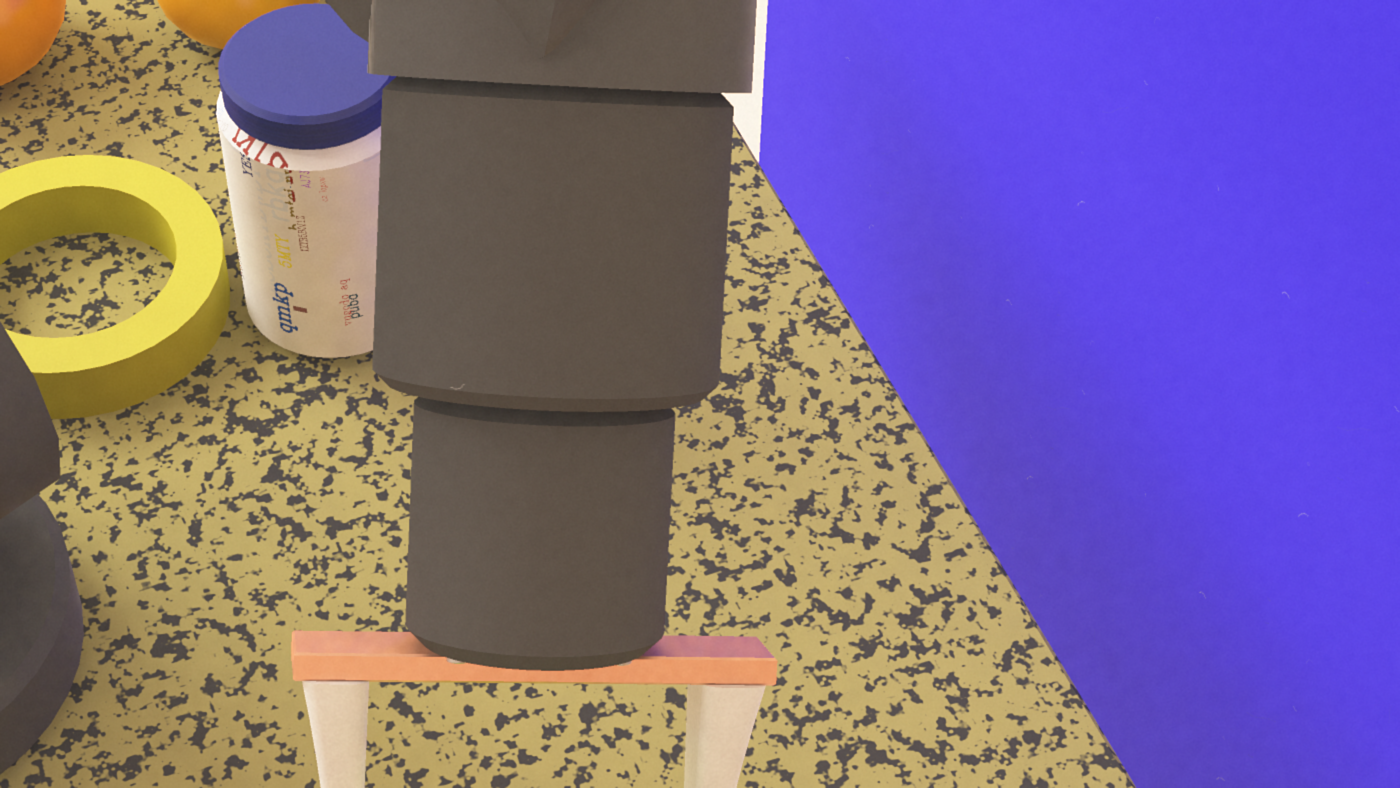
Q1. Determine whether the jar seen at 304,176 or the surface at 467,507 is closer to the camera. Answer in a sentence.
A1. The surface at 467,507 is nearer the lens.

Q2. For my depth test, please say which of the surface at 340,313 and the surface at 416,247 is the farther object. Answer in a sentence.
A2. That's the surface at 340,313.

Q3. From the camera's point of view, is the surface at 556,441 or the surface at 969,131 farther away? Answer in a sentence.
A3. The surface at 969,131 is more distant.

